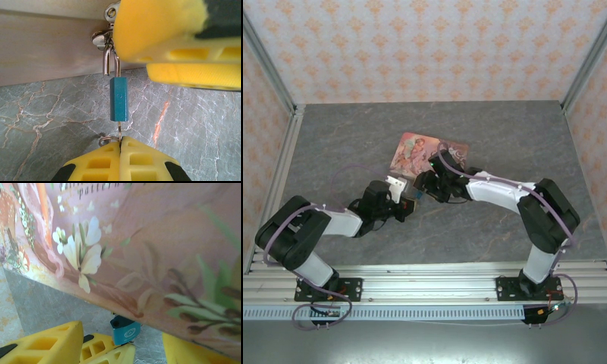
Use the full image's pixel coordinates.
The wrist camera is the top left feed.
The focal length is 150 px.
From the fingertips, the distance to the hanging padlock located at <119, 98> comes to 0.03 meters.
